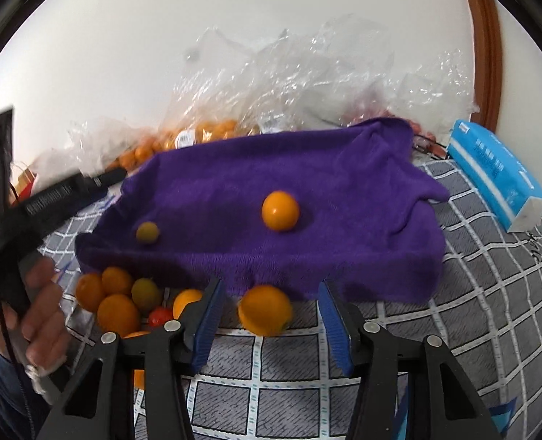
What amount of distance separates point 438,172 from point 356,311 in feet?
0.790

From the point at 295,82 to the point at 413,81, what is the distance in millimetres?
247

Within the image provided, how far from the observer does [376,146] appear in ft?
0.735

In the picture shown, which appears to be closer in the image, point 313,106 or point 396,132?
point 396,132

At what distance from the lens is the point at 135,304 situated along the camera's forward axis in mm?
145

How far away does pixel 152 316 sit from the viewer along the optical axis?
13.3cm

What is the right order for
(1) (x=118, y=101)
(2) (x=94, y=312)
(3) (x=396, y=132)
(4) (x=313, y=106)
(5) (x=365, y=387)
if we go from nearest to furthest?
(5) (x=365, y=387) < (2) (x=94, y=312) < (3) (x=396, y=132) < (4) (x=313, y=106) < (1) (x=118, y=101)

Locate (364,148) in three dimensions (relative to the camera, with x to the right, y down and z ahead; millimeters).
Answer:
(110, -86, 238)

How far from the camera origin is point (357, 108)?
27.3 cm

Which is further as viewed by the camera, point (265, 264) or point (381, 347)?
point (265, 264)

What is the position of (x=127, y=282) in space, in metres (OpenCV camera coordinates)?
(-0.128, 0.054, 0.163)

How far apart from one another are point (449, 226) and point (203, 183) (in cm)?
29.1

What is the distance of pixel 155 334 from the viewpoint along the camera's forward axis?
0.066 m

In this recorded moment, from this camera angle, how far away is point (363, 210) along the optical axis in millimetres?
194

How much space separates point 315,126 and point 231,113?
0.151 metres

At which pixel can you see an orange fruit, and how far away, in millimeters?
[266,310], 124 millimeters

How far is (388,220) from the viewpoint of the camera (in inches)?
6.84

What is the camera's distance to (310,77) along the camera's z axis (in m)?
0.261
